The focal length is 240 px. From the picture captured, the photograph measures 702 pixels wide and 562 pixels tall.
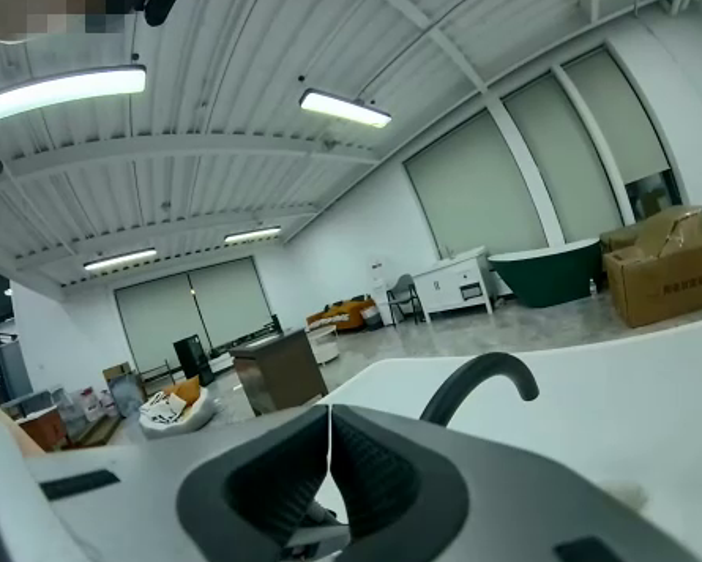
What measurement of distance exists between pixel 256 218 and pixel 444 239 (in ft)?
10.613

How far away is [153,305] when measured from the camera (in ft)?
12.978

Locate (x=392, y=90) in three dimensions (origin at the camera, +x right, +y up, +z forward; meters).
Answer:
(0.525, 2.240, 2.389)

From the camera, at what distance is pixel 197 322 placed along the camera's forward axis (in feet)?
14.463

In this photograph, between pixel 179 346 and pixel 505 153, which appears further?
pixel 179 346

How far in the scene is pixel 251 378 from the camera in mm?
1761

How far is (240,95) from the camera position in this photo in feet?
5.561

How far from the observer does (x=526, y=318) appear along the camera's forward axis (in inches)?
88.64

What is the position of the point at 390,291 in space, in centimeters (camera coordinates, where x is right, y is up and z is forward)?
(69.8, -18.1, 419.5)

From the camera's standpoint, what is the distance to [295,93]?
6.426ft

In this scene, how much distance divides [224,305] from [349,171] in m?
3.714

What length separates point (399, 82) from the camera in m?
2.288

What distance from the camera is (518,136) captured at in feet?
8.142

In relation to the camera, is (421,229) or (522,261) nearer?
(522,261)

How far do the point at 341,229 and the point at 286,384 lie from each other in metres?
3.824

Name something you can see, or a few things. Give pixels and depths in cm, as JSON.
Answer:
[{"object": "spout", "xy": [474, 371], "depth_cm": 20.0}]

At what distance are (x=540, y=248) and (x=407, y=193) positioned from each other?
214.3 cm
